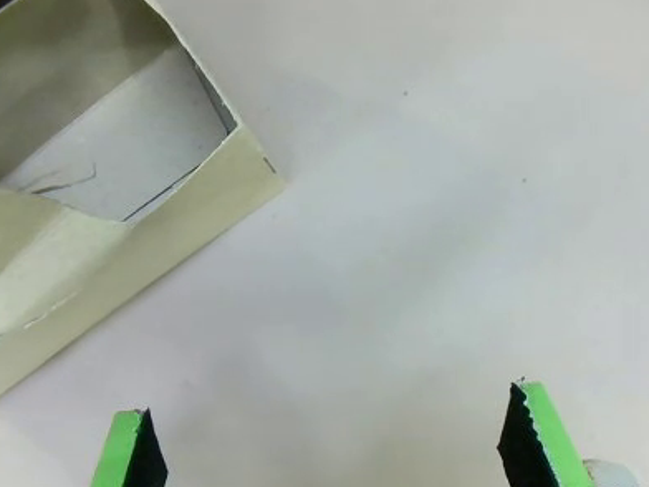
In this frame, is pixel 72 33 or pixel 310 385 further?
pixel 310 385

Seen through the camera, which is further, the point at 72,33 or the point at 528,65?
the point at 528,65

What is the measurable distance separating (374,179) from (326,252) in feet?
0.115

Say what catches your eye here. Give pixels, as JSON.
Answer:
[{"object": "cardboard carrier", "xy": [48, 239]}]

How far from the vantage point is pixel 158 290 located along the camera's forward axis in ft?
0.803

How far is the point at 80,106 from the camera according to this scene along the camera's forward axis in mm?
249

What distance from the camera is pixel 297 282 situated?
0.240m

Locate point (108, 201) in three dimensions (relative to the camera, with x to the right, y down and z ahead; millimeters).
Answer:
(-94, -19, 251)

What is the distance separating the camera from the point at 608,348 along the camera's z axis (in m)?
0.225

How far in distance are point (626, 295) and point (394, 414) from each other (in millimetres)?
107

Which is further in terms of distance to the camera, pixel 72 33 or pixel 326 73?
pixel 326 73

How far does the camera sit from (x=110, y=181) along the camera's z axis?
251 mm

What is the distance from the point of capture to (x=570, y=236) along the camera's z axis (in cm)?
23.1

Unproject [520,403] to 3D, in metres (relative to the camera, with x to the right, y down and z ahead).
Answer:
(0.044, 0.035, 0.126)

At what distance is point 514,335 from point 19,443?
0.226 meters

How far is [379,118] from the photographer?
0.795 feet

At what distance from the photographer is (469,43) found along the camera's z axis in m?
0.241

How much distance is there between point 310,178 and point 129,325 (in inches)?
3.87
